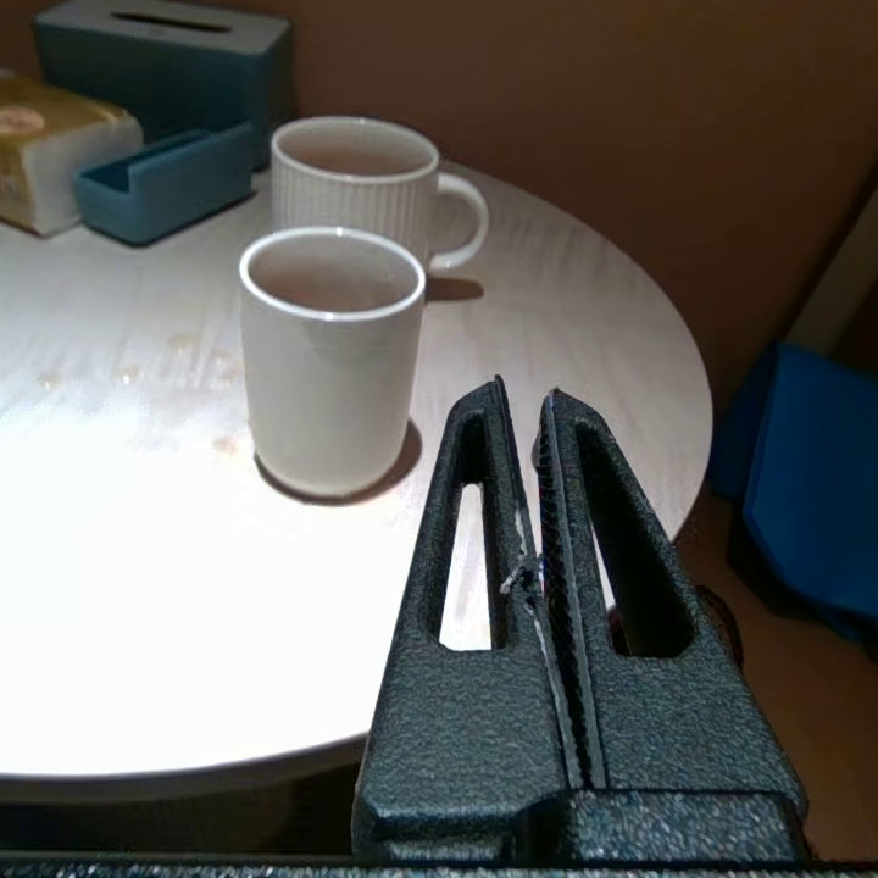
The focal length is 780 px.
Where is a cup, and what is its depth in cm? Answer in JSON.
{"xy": [362, 181], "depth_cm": 39.9}
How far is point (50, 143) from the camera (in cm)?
48.0
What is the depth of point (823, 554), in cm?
71.1
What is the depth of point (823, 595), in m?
0.698
